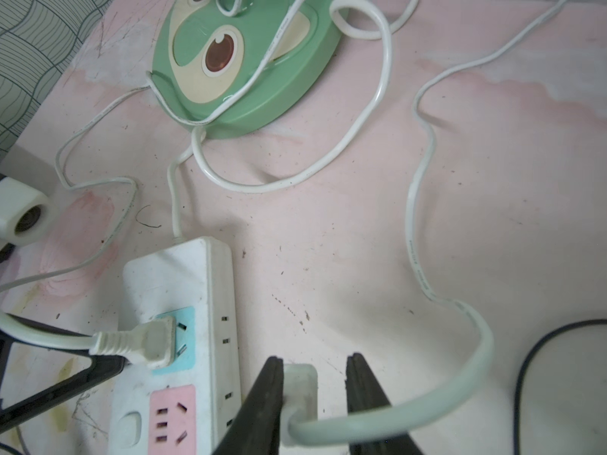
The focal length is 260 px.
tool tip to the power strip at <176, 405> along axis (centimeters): 2.6
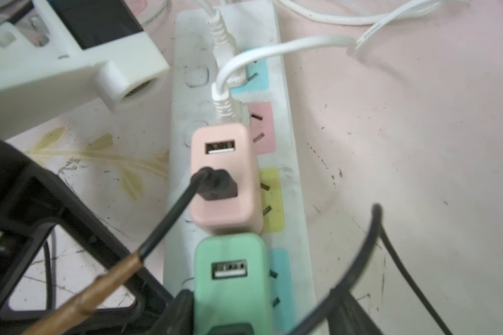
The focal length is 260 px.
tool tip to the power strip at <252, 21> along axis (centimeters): 15.8
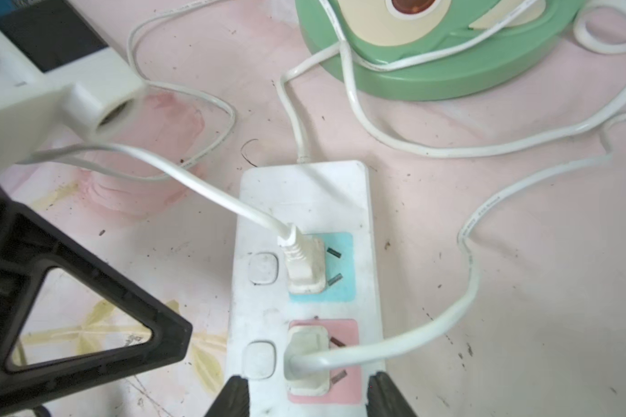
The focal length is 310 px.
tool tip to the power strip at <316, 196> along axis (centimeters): 10.2
